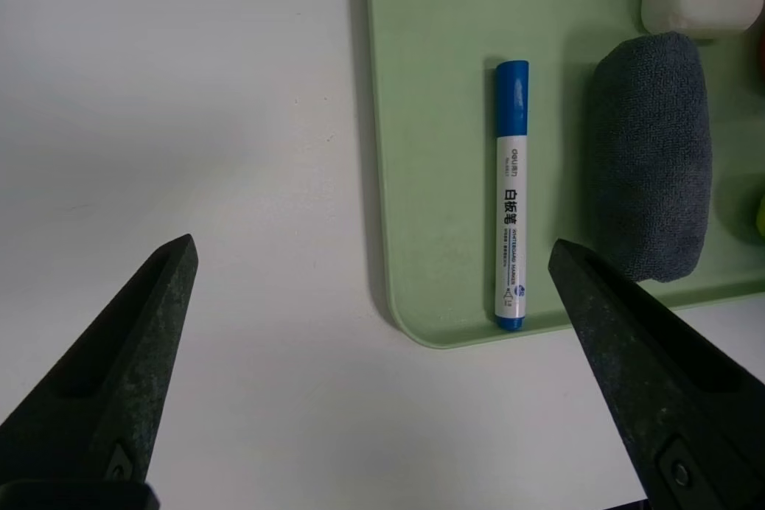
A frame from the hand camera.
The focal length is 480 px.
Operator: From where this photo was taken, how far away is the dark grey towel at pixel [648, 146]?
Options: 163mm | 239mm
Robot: 239mm
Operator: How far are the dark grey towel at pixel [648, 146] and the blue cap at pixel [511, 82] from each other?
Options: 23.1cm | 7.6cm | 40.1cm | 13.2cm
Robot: 7.6cm
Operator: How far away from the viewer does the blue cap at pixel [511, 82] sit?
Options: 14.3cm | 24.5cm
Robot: 24.5cm
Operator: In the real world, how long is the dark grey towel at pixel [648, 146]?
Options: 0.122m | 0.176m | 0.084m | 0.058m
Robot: 0.122m
